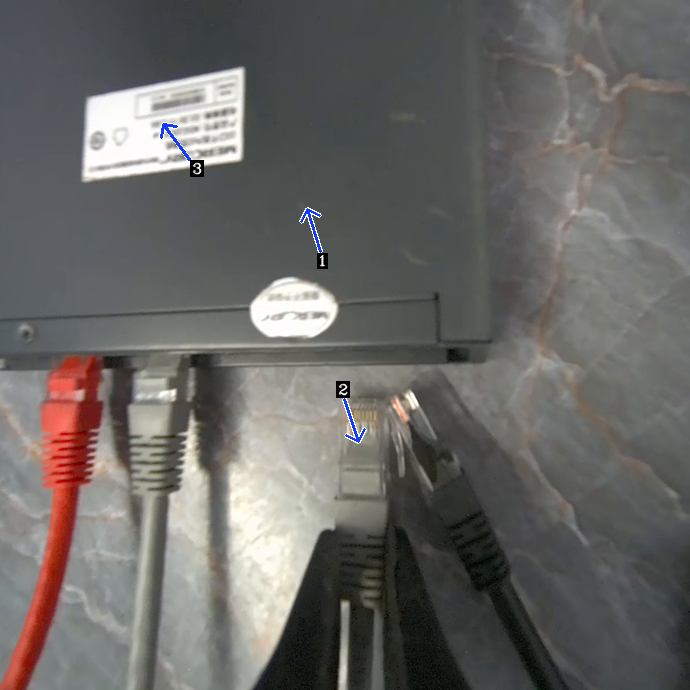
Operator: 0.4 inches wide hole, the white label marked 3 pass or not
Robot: no
